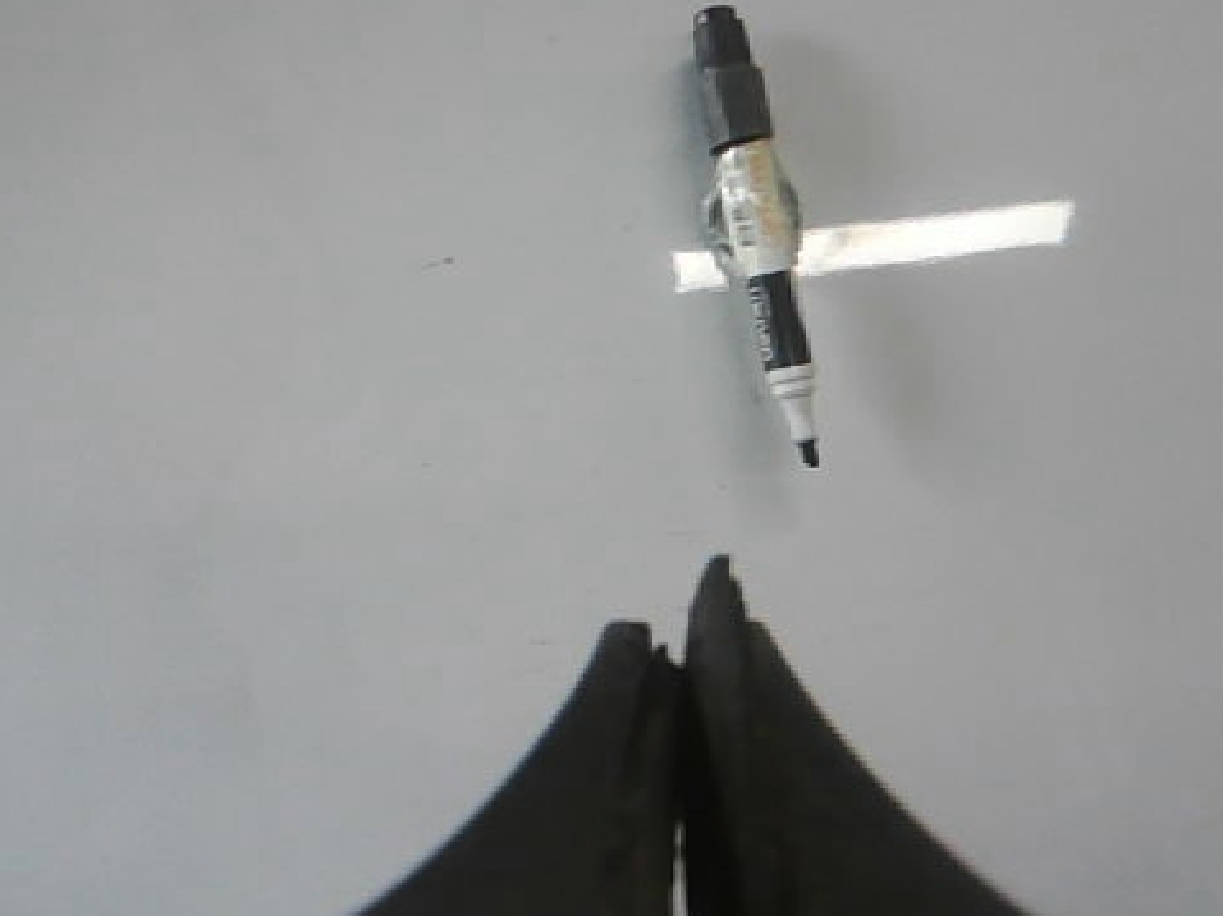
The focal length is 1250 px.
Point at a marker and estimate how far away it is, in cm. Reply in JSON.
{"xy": [753, 218], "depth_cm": 36.3}
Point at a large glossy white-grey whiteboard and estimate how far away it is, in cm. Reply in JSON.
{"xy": [298, 392], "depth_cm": 38.2}
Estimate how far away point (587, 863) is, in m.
0.078
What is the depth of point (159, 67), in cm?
37.5
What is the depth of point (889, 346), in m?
0.392
